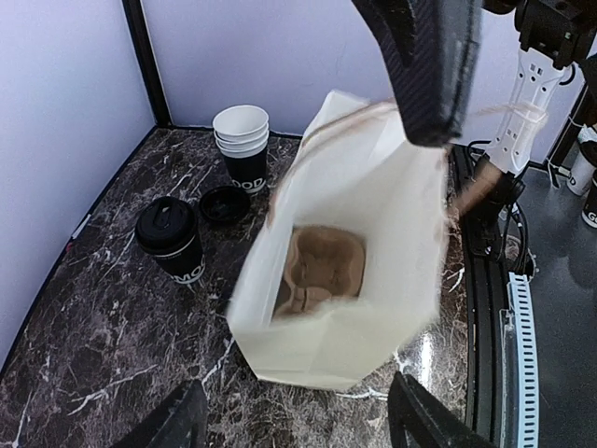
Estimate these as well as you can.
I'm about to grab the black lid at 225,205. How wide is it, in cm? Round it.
9 cm

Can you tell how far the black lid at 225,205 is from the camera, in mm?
559 mm

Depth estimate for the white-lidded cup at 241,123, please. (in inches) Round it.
19 in

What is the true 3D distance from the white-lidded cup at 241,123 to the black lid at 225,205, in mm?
151 mm

